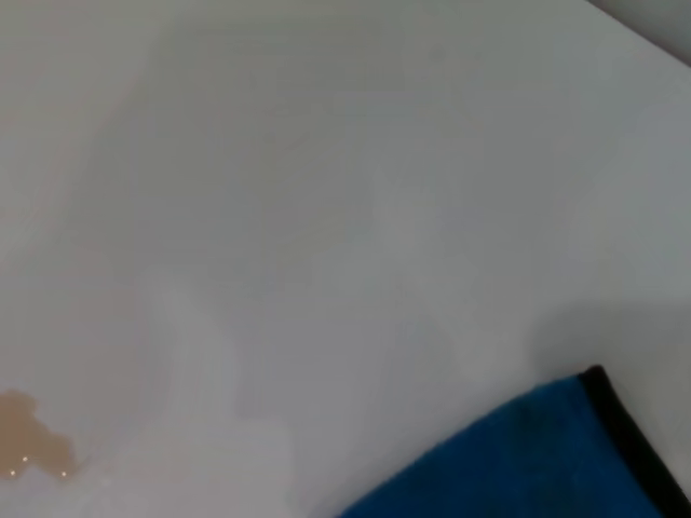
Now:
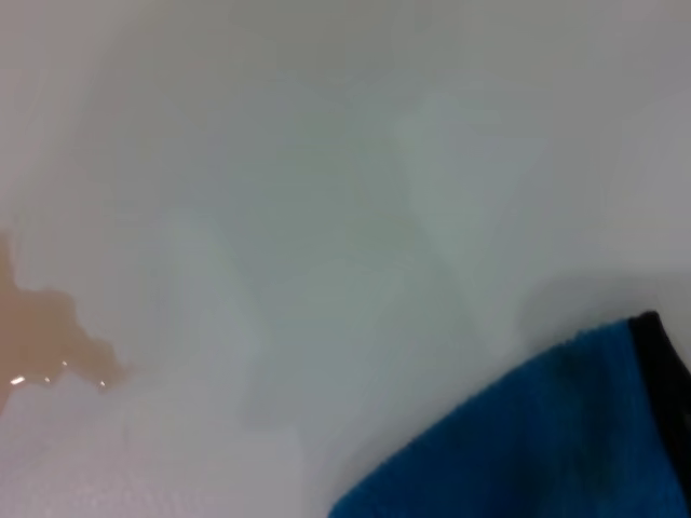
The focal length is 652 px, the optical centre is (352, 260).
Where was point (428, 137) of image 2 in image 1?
[365, 212]
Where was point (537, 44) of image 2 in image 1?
[461, 122]
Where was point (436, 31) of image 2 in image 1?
[369, 114]
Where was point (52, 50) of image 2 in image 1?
[13, 149]
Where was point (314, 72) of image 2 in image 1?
[258, 157]
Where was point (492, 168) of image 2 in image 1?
[426, 238]
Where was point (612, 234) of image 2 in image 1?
[539, 294]
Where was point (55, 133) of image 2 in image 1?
[17, 227]
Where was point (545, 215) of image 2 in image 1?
[476, 279]
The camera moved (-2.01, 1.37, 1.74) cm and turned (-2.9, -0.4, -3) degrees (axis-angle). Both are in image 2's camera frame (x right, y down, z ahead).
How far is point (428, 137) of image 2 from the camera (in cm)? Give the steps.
Same point in image 1: (365, 212)
Lens distortion: small
Corrected for the turn = (365, 212) rotated by (2.9, 0.4, 3) degrees = (373, 180)
Shift in x = 373 - 428 = -55 px
Pixels from centre = 373 - 352 = 21 px
Depth = (focal length * move right - pixels from centre * move ahead) / shift = (652 * (-2.01) - 21 * 1.74) / (-55) = (-1310.52 - 36.54) / (-55) = -1347.06 / (-55) = 24.5 cm
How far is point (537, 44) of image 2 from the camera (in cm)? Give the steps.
Same point in image 1: (461, 122)
Lens distortion: small
Corrected for the turn = (461, 122) rotated by (2.9, 0.4, 3) degrees = (475, 93)
Shift in x = 475 - 537 = -62 px
Pixels from centre = 475 - 352 = 123 px
Depth = (focal length * move right - pixels from centre * move ahead) / shift = (652 * (-2.01) - 123 * 1.74) / (-62) = (-1310.52 - 214.02) / (-62) = -1524.54 / (-62) = 24.6 cm
